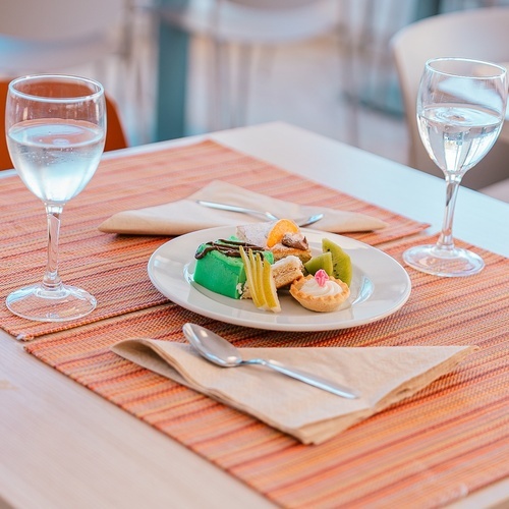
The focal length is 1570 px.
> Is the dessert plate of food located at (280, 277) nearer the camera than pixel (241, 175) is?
Yes.
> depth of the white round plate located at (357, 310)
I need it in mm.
1175mm from the camera.
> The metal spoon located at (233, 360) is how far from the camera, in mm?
Somewhere near 1093mm.
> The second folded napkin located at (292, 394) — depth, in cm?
Maybe 105.9cm.
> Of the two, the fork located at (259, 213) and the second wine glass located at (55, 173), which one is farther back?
That's the fork.
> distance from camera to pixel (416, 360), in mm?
Roughly 1108mm.
